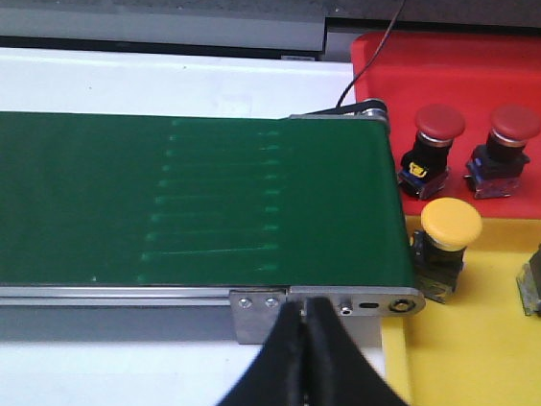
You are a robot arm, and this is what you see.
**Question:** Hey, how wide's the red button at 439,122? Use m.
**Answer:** approximately 0.036 m

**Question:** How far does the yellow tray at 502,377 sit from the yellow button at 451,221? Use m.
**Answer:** approximately 0.110 m

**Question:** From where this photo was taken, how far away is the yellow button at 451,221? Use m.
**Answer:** approximately 0.296 m

